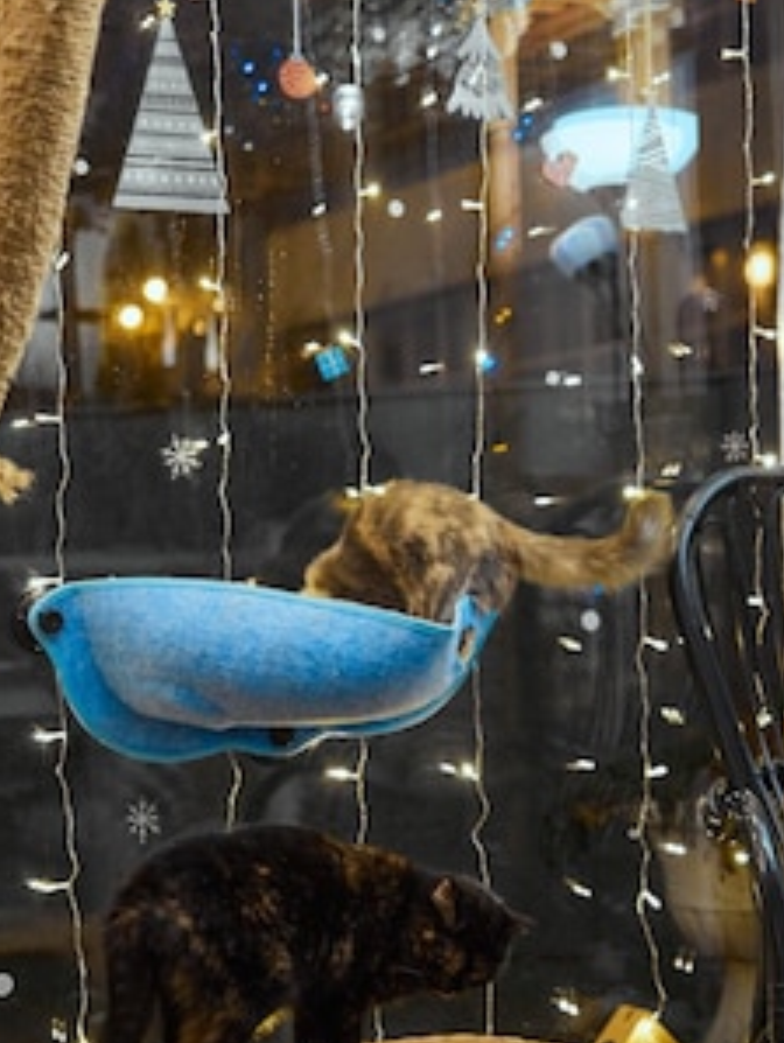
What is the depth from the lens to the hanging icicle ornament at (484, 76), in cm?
374.0
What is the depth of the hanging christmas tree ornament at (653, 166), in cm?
391.8
